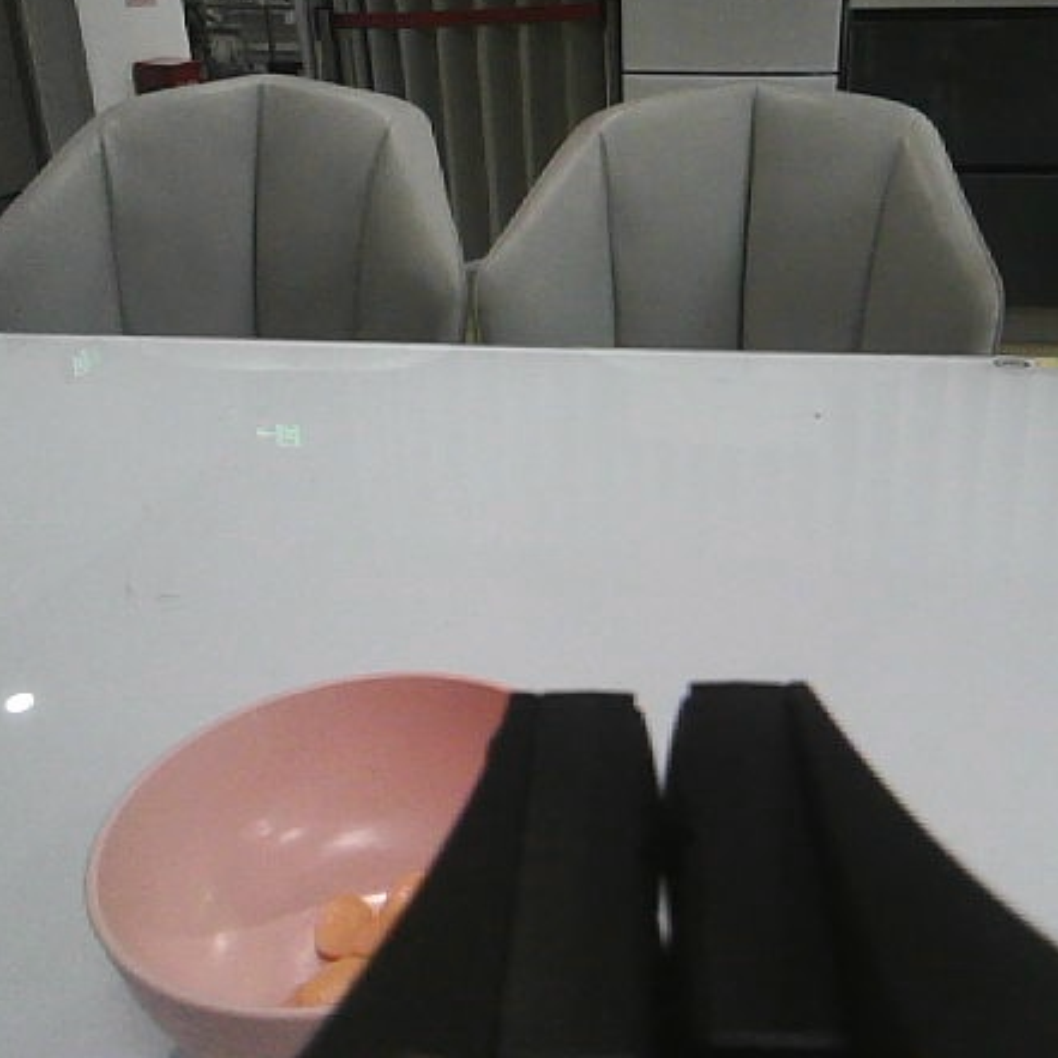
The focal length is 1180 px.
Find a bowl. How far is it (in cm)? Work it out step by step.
Position in the image: (329, 792)
Opposite edges: (168, 751), (376, 894)
Span in pixels = √((376 - 168)² + (894 - 751)²) = 252 px
Physical span ≈ 7.7 cm
Distance from the camera = focal length × physical span / span in pixels = 1180 × 7.7 / 252 = 36.1 cm
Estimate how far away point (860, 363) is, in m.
0.86
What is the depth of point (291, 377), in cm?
84.6
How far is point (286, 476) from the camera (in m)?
0.68
